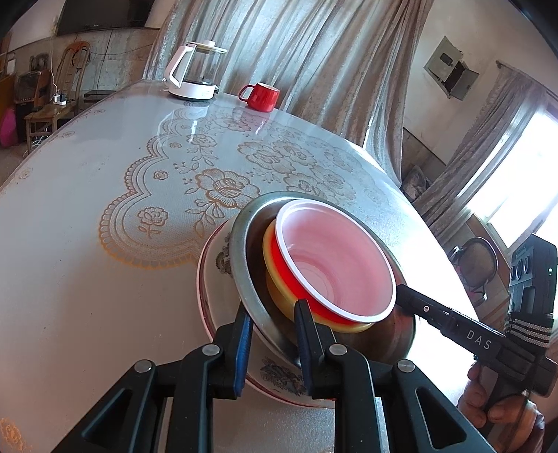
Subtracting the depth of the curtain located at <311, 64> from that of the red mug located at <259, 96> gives -83.5 cm.
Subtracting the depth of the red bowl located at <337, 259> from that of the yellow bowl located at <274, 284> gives -6.6 cm.
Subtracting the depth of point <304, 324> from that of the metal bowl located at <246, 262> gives 3.0 cm.
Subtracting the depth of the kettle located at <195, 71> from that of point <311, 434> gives -126.3 cm.
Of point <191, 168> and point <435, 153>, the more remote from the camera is point <435, 153>.
